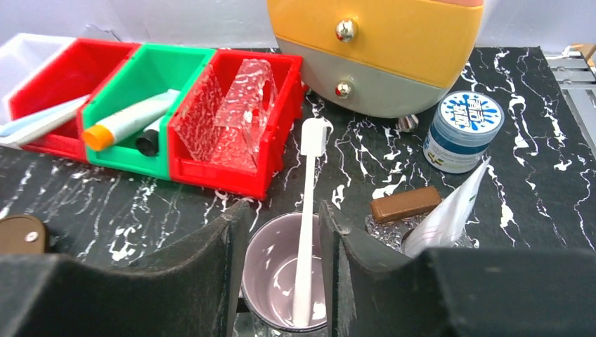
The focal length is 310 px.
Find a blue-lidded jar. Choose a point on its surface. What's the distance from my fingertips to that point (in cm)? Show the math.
Where the fingertips would meet: at (282, 207), depth ≈ 14.9 cm
Blue-lidded jar: at (468, 119), depth ≈ 30.8 cm
Ahead = object depth - fingertip depth = 30.8 - 14.9 = 15.9 cm
Right of the fingertips ≈ 18.1 cm
Down from the fingertips ≈ -7.1 cm
Straight-line distance = √(ahead² + right² + down²) = √(15.9² + 18.1² + (-7.1)²) = 25.1 cm
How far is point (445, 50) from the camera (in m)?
0.272
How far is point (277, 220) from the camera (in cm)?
24.2
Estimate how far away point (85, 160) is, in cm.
38.6
